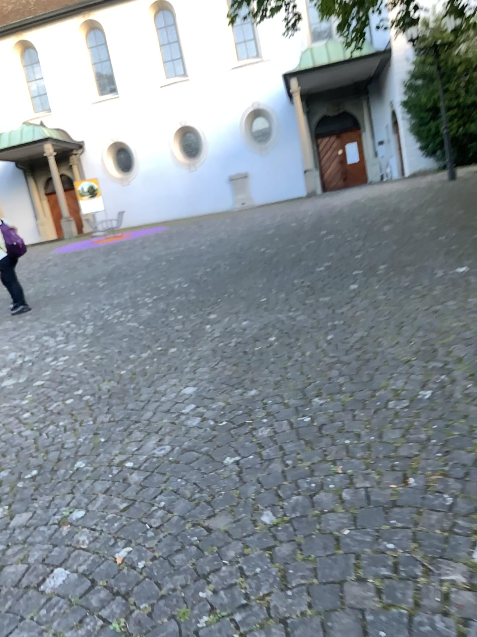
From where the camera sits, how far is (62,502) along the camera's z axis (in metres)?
2.37

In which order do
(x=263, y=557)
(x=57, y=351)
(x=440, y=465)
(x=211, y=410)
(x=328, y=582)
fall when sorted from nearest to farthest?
1. (x=328, y=582)
2. (x=263, y=557)
3. (x=440, y=465)
4. (x=211, y=410)
5. (x=57, y=351)

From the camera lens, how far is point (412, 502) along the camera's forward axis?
1846 mm

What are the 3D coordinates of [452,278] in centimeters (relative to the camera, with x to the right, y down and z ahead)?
(179, -27, 445)

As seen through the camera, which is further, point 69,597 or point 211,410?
point 211,410

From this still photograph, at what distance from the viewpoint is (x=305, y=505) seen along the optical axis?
6.44 ft

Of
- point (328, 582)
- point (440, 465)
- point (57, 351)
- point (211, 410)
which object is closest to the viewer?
point (328, 582)

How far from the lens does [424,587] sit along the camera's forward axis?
1.50m

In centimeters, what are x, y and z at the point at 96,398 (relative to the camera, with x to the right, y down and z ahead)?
(-93, 57, 353)

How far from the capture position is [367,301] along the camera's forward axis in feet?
14.3

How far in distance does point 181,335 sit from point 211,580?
9.51ft

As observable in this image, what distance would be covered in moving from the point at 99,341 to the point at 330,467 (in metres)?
3.22

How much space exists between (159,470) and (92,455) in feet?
1.60

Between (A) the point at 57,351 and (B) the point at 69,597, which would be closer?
(B) the point at 69,597

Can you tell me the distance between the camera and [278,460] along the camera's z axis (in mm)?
2303

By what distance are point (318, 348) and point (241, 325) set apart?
104cm

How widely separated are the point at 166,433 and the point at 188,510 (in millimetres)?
742

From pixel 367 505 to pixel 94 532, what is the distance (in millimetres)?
1061

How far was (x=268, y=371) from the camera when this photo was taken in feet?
11.0

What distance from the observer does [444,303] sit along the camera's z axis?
151 inches

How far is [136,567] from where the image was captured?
184 cm

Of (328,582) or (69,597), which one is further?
(69,597)

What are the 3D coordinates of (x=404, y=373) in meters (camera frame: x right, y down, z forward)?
(0.89, 0.33, 2.85)
